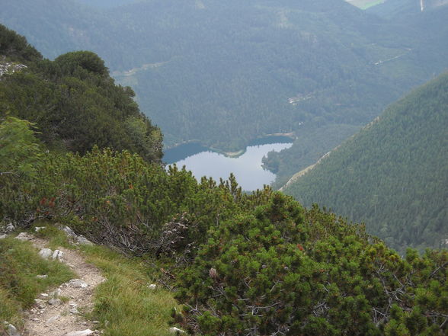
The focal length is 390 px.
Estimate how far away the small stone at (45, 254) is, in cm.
922.7
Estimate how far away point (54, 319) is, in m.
6.793
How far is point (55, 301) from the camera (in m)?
7.363
